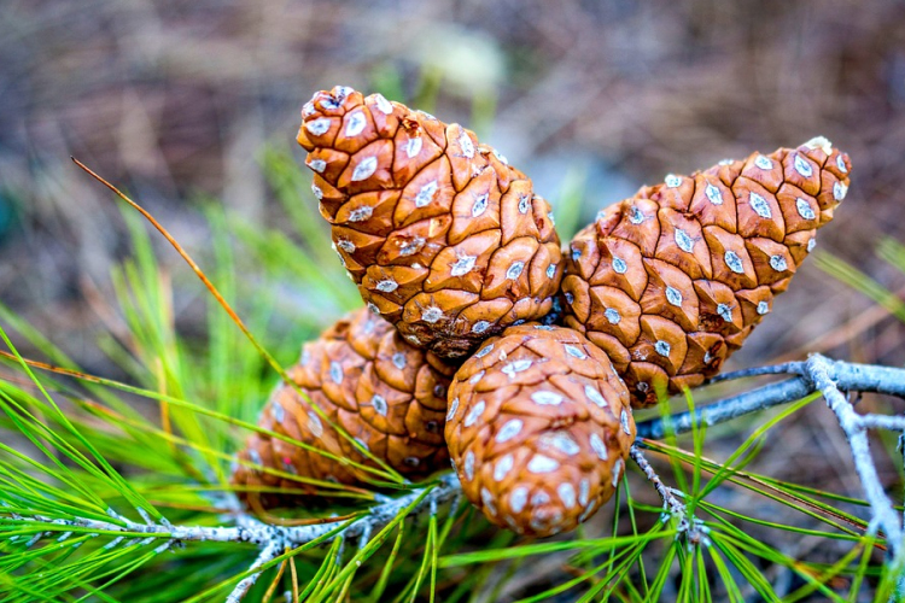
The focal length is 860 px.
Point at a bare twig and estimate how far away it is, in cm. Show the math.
Pixel: (671, 503)
Edges: (631, 446), (705, 544)
Size in pixels = √((705 - 631)² + (544 - 446)²) = 123 px
Actual size ≈ 2.8 cm
Distance = focal length · actual size / size in pixels = 860 · 2.8 / 123 = 19.6 cm
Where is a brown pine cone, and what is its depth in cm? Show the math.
Pixel: (698, 263)
Edges: (596, 343), (838, 152)
Size in pixels = √((838 - 596)² + (343 - 152)²) = 308 px
Actual size ≈ 7.7 cm
Distance = focal length · actual size / size in pixels = 860 · 7.7 / 308 = 21.5 cm
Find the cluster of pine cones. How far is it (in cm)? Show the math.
Pixel: (519, 309)
Edges: (273, 396), (838, 203)
Size in pixels = √((838 - 273)² + (396 - 203)²) = 597 px
Actual size ≈ 14.8 cm
Distance = focal length · actual size / size in pixels = 860 · 14.8 / 597 = 21.3 cm
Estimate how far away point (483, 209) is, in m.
0.210
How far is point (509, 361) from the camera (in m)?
0.203
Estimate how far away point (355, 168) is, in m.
0.197
